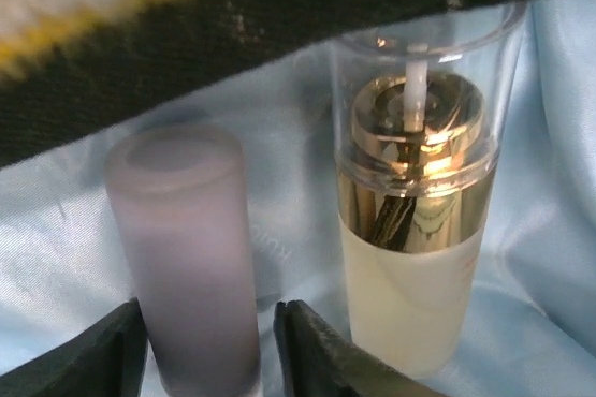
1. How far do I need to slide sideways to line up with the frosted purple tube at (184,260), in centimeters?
0.4cm to the left
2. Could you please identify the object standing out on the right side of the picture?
It is a pump bottle with a transparent cap.
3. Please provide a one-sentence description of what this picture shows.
A pale purple tube-like container and a pump bottle with a shiny gold collar and a clear cap rest on shiny light blue fabric, with dark gripper fingers at the bottom and a dark material with a yellow and white stripe at the top.
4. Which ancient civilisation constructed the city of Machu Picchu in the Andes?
Machu Picchu was constructed by the Inca civilisation.
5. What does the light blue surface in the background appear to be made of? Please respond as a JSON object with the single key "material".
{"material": "fabric"}
